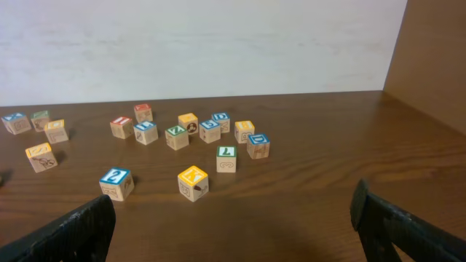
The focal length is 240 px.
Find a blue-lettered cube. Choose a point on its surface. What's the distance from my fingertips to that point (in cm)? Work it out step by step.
Where the fingertips would meet: at (230, 216), depth ≈ 9.5 cm
Blue-lettered cube: at (146, 134), depth ≈ 42.1 cm
Ahead = object depth - fingertip depth = 42.1 - 9.5 = 32.6 cm
Right of the fingertips ≈ -15.0 cm
Down from the fingertips ≈ -2.7 cm
Straight-line distance = √(ahead² + right² + down²) = √(32.6² + (-15.0)² + (-2.7)²) = 36.0 cm
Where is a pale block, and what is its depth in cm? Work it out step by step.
Pixel: (177, 137)
Edge pixels: (174, 126), (180, 147)
Span in pixels = √((180 - 174)² + (147 - 126)²) = 22 px
True span ≈ 3.9 cm
Depth = focal length · true span / span in pixels = 240 · 3.9 / 22 = 42.5 cm
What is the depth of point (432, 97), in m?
0.548
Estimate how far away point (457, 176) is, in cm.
36.6
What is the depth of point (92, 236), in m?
0.078
